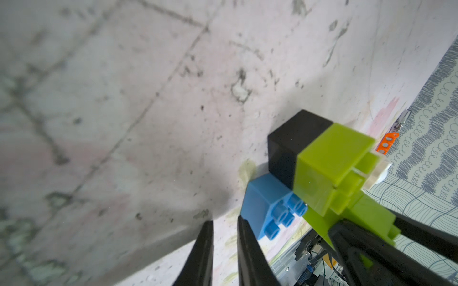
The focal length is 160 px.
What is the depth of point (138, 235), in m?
0.067
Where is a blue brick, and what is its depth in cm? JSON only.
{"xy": [271, 201], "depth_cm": 8.7}
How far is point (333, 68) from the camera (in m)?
0.098
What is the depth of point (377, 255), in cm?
8.4
